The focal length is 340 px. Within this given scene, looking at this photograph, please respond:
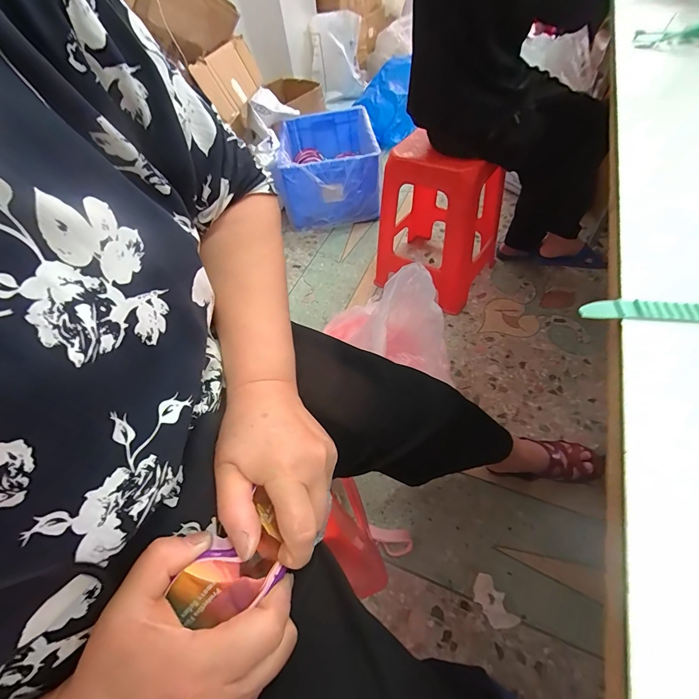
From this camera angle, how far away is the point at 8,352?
14.3cm

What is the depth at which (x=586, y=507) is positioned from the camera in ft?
2.635

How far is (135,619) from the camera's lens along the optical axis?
186mm

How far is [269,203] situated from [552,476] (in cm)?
84.2

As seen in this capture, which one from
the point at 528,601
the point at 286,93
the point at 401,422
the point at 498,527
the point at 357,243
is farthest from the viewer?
the point at 286,93

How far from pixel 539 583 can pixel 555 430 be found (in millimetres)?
374

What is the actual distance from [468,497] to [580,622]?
0.292m

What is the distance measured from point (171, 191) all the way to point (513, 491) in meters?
0.927

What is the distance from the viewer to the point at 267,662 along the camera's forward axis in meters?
0.191

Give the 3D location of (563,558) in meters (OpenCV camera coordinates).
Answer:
(0.461, 0.450, 0.742)

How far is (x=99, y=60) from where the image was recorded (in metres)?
0.175

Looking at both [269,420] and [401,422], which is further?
[401,422]

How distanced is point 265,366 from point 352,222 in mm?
1423

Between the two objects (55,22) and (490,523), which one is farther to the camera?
(490,523)

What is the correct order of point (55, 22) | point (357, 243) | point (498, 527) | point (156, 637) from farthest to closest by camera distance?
point (357, 243)
point (498, 527)
point (156, 637)
point (55, 22)

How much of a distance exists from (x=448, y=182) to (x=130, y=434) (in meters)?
0.976

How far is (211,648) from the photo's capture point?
0.598ft

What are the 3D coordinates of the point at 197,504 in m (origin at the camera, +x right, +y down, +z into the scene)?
(-0.103, 0.105, 0.233)

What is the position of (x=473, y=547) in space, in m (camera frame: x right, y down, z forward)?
(0.278, 0.445, 0.774)

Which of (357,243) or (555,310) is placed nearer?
(555,310)

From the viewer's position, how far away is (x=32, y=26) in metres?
0.153

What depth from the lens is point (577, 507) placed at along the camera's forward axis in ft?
2.648

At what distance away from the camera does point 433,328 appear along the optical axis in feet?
2.721
